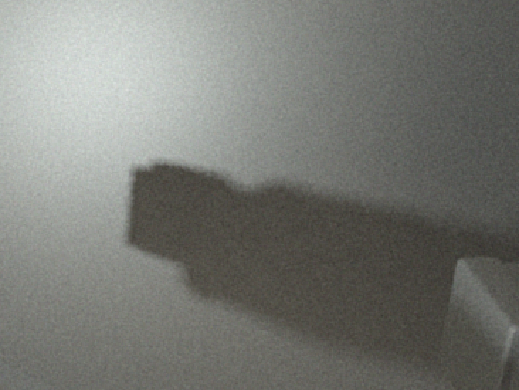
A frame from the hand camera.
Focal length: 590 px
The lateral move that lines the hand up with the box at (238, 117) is 13 millimeters to the right.
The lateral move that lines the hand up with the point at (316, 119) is 30 millimeters to the right.
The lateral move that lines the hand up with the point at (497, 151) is 67 millimeters to the right.
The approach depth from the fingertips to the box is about 48 millimeters.
